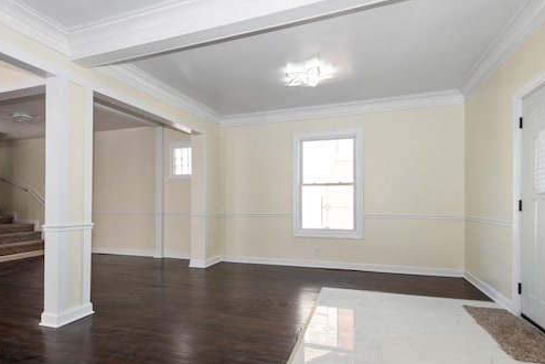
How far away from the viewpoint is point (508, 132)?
11.4ft

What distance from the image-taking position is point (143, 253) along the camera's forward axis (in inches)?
256

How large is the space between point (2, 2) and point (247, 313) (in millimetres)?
3350

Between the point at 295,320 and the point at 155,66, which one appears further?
the point at 155,66

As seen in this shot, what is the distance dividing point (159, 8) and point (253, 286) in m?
3.28

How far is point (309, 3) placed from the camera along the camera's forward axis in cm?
230

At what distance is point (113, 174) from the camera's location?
685 cm

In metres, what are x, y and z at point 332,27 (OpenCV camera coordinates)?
(0.53, -1.40, 3.02)

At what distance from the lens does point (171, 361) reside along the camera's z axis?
2136 mm

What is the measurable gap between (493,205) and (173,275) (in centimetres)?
431

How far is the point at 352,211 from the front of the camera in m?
5.41

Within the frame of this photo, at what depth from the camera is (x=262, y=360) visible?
2.20 m

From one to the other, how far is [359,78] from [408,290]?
2.79 meters

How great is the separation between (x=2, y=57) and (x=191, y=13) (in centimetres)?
158

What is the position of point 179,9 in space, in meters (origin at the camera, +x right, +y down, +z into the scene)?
(-0.75, -1.37, 2.57)

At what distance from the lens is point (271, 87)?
4.53 meters

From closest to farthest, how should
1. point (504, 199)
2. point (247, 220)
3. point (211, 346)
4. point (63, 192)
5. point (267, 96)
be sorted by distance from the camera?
point (211, 346) → point (63, 192) → point (504, 199) → point (267, 96) → point (247, 220)

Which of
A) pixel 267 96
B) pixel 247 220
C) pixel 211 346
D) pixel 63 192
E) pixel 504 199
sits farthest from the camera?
pixel 247 220

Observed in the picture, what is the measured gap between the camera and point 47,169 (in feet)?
9.32

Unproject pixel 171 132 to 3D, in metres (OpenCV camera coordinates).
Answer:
(-2.09, -1.00, 6.46)

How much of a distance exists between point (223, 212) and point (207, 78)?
2.67 meters

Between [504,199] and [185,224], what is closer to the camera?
[504,199]

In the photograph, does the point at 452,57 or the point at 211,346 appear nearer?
the point at 211,346
